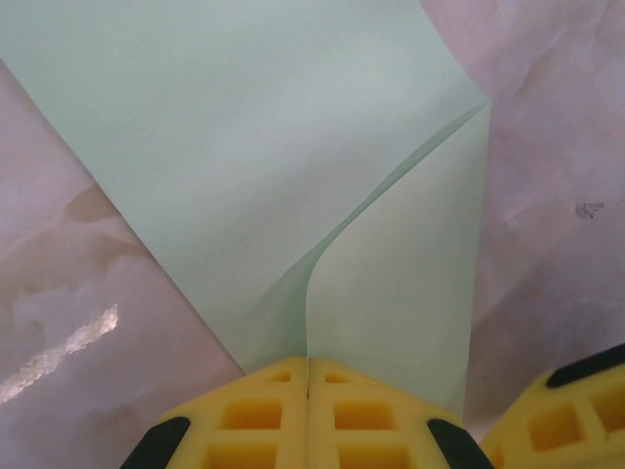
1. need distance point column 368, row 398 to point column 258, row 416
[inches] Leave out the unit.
0.8
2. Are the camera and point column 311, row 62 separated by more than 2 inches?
Yes
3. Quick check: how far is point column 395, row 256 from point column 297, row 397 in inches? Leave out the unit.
1.9
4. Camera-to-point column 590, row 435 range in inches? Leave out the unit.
2.7
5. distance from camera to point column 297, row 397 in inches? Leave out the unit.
2.8
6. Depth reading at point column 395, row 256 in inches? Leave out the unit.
4.1
